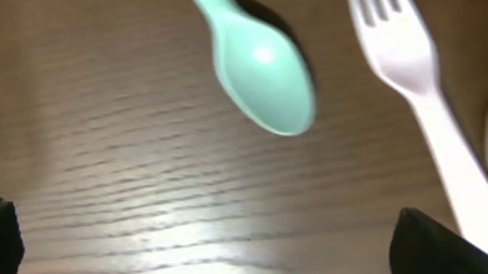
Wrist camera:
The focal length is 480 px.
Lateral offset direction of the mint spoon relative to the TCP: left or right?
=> right
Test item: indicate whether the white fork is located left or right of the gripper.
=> right
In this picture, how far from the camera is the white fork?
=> 7.8 inches
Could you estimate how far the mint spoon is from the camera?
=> 7.9 inches
